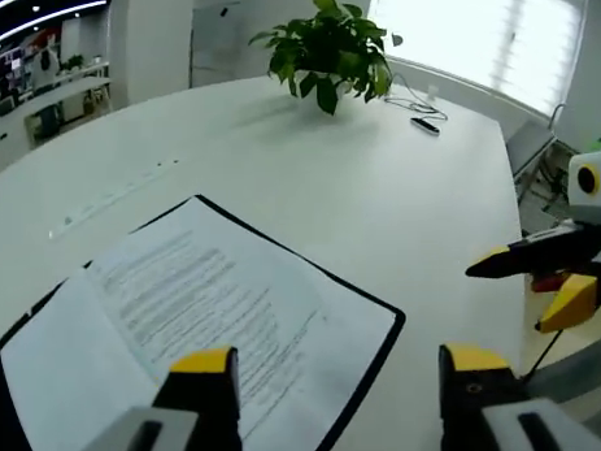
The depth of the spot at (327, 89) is sixty-three centimetres.
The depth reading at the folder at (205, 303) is twenty-four centimetres.
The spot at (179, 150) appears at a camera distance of fifty centimetres.
